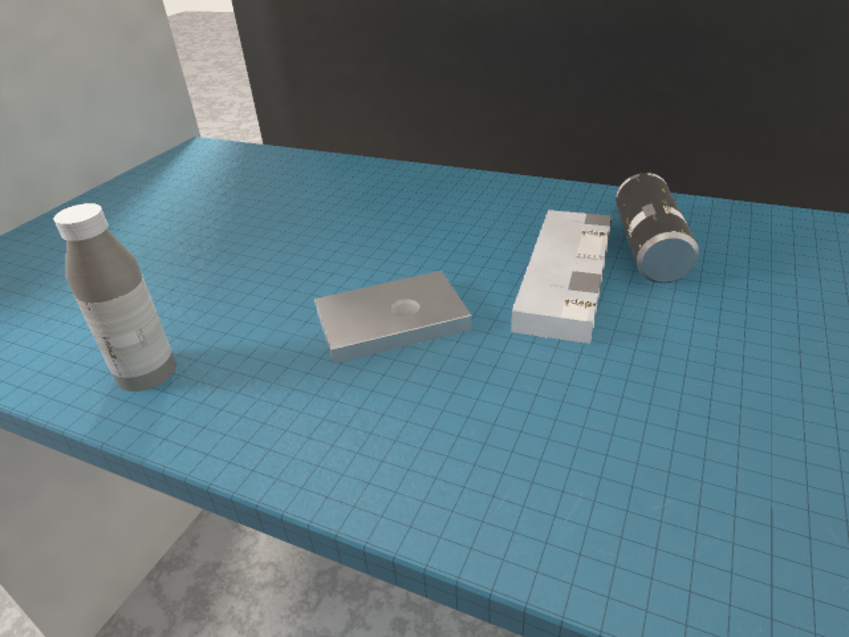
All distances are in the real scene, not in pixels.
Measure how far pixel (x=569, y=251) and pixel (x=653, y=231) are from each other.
About 74 mm.
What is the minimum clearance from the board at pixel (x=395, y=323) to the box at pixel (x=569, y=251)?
About 33 mm.
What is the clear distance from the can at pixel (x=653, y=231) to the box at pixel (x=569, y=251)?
About 9 mm.
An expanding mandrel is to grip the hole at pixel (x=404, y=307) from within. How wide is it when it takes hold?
About 25 mm.
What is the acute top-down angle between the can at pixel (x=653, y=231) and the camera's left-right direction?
About 84 degrees.
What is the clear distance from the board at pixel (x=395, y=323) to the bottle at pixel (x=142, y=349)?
About 123 mm.
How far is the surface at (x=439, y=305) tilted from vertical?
About 90 degrees.
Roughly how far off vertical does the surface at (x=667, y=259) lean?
About 0 degrees.
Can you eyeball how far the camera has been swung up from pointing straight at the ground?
About 54 degrees.
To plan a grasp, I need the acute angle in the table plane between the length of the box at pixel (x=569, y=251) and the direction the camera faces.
About 21 degrees.
